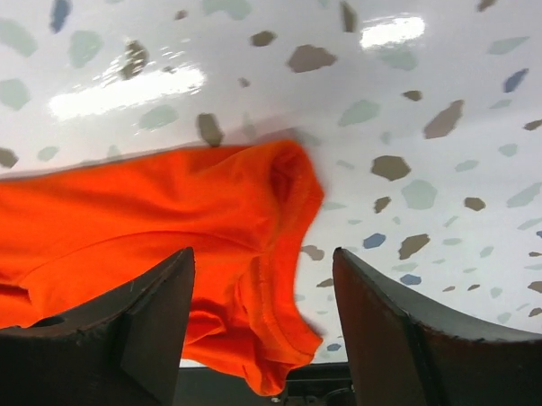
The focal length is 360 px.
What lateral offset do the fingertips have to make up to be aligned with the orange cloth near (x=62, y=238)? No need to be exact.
Left: 0.13 m.

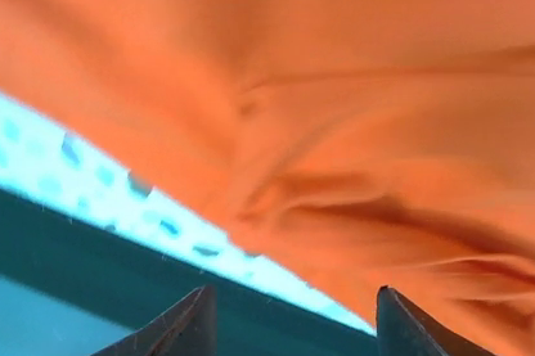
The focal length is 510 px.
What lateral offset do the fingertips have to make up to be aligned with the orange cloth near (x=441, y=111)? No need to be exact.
Right: 0.06 m.

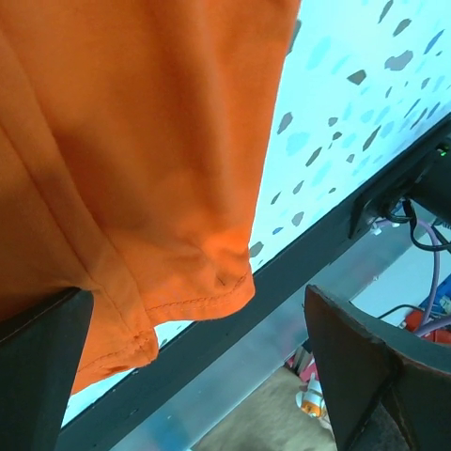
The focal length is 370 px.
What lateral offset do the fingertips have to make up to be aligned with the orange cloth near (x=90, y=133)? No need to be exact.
Left: 0.03 m.

